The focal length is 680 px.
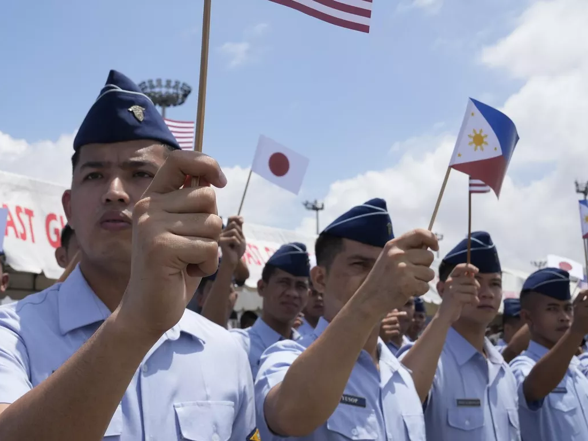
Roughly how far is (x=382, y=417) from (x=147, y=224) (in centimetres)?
214

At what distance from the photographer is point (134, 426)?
5.84 feet

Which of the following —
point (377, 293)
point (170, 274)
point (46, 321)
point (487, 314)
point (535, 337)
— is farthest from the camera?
point (535, 337)

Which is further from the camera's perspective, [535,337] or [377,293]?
[535,337]

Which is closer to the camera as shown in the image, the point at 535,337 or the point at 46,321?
the point at 46,321

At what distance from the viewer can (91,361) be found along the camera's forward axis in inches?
44.8

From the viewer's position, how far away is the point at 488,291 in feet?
14.5

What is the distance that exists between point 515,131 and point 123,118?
95.8 inches

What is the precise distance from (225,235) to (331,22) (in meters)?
2.69

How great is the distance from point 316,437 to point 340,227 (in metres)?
1.00

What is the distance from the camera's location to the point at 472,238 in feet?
15.9

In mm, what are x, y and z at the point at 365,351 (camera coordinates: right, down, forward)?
(320, 596, 3172)

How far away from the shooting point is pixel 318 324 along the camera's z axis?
337cm

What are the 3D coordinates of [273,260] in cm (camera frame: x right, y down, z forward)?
(-17, 33, 564)

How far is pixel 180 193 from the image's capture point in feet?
3.68

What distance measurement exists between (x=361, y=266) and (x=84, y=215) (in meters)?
1.70

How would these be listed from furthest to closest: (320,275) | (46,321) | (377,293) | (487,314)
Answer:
(487,314) > (320,275) > (377,293) > (46,321)

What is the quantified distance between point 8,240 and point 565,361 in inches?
231

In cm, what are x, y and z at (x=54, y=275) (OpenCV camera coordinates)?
(-288, 67, 791)

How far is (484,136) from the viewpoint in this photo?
3.63m

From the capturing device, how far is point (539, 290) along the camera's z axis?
5559 millimetres

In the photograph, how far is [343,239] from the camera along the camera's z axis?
3.31 m
